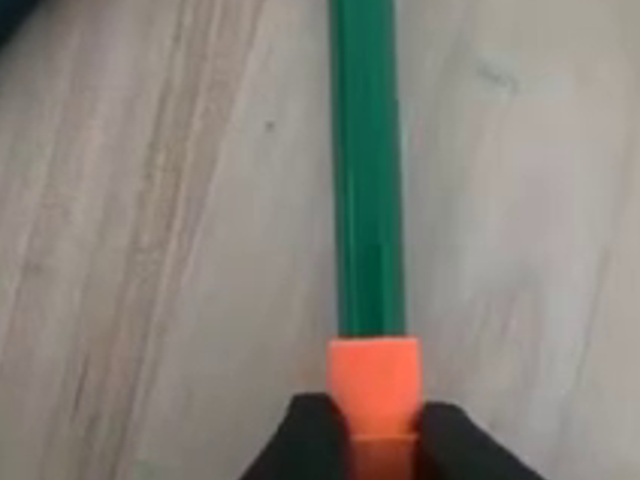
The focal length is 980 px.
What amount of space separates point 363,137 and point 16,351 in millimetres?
46

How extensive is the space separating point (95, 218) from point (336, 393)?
34mm

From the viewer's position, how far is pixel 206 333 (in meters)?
0.110

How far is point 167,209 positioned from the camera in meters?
0.112

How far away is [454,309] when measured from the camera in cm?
11.1

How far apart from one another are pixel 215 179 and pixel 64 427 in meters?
0.033

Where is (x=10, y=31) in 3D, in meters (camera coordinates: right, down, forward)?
(-0.035, -0.024, 0.112)

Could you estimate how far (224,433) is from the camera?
0.108 metres

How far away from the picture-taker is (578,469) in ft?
0.357

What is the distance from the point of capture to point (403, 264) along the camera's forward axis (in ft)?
0.363

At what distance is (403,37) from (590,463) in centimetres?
5.3

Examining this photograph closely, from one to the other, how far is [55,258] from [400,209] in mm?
39

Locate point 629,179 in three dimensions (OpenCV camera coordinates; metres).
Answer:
(0.035, -0.007, 0.115)

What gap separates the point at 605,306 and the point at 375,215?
28 millimetres

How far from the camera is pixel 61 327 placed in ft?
0.357

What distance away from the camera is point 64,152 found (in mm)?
113

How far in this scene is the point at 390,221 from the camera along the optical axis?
111 millimetres

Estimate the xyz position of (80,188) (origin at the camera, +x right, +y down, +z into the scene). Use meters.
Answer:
(-0.028, -0.006, 0.112)
